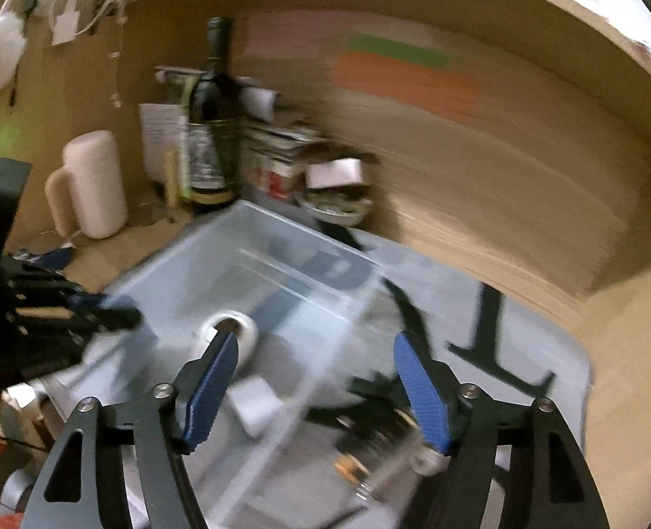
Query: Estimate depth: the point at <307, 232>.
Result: 26.4 cm.
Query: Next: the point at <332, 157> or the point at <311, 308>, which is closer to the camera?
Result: The point at <311, 308>.
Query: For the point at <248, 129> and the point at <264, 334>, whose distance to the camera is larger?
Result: The point at <248, 129>.
